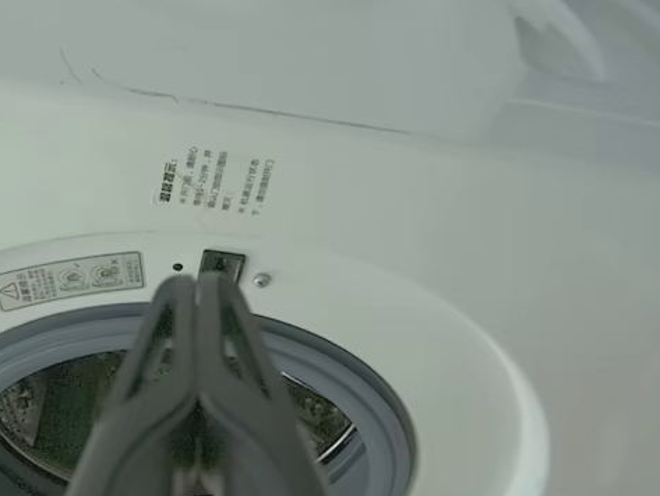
Input: I need to know which of the point at (508, 432) and the point at (635, 207) is farther from the camera.
Output: the point at (508, 432)
Input: Is the point at (445, 394) farther from the camera than the point at (607, 140)?
Output: yep
Input: I want to know how far the point at (508, 432) is from the point at (445, 394).
Output: 5.9cm
Input: In this picture, how far from the camera is the point at (288, 275)?
Output: 36.0cm
